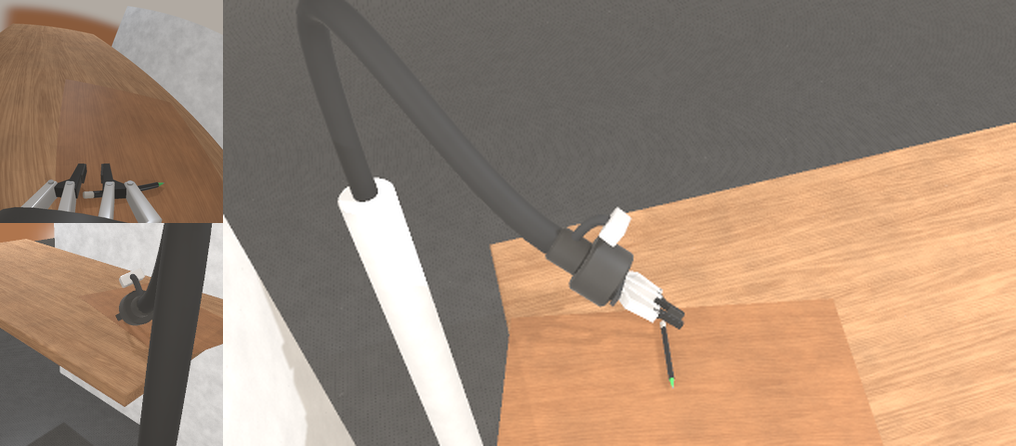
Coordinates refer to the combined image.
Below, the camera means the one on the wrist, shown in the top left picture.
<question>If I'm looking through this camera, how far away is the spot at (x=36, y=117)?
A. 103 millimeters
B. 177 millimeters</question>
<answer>B. 177 millimeters</answer>
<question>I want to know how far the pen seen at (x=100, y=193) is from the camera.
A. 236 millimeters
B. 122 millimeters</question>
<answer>B. 122 millimeters</answer>
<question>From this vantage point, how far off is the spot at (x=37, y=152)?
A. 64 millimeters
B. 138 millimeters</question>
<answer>B. 138 millimeters</answer>
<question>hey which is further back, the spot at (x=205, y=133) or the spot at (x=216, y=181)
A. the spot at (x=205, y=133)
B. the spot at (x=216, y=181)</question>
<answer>A. the spot at (x=205, y=133)</answer>
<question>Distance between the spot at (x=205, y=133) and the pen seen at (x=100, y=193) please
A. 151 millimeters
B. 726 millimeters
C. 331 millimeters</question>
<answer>C. 331 millimeters</answer>
